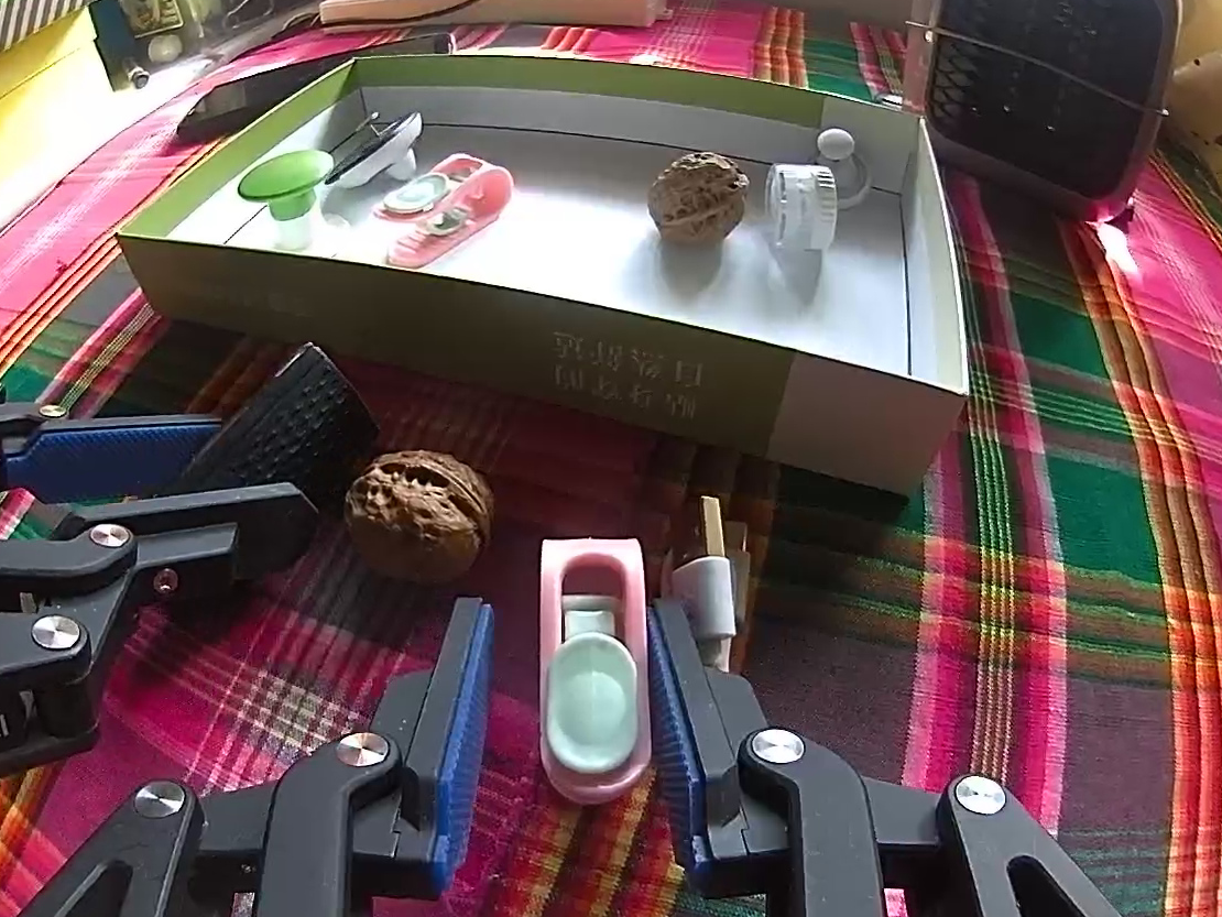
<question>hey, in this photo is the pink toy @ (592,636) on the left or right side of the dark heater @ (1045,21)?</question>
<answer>left</answer>
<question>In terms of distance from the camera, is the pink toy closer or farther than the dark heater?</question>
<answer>closer</answer>
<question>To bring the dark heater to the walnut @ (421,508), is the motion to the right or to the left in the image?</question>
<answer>left</answer>
